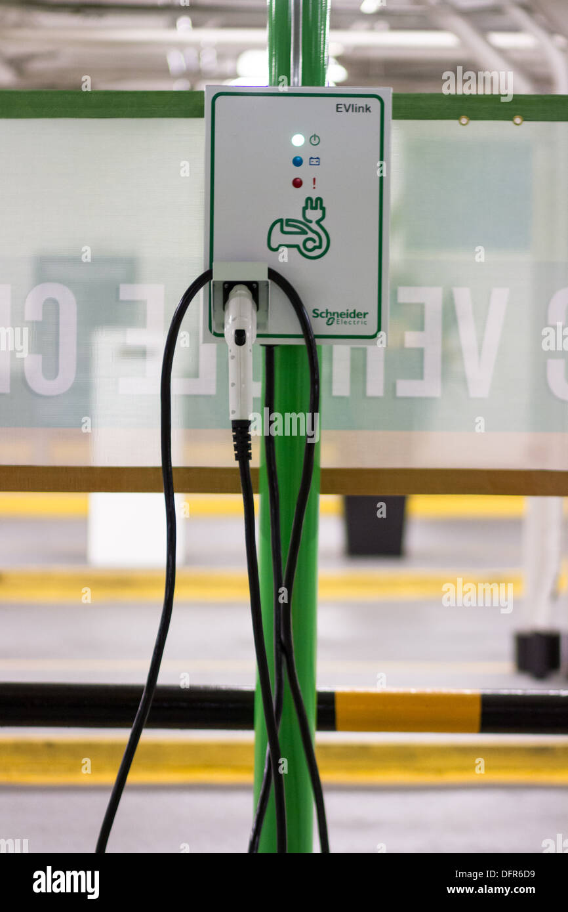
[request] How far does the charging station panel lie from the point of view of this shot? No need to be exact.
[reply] around 2.1 m
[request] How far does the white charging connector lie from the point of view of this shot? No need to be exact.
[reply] around 2.0 m
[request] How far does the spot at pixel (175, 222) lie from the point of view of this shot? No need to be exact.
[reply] around 2.7 m
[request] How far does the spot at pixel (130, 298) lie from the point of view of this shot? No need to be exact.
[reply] around 2.8 m
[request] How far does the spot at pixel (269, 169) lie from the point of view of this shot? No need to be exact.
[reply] around 2.1 m
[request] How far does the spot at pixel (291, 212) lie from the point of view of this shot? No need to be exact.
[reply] around 2.1 m
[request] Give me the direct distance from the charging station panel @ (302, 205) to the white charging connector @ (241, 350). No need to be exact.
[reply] around 0.3 m
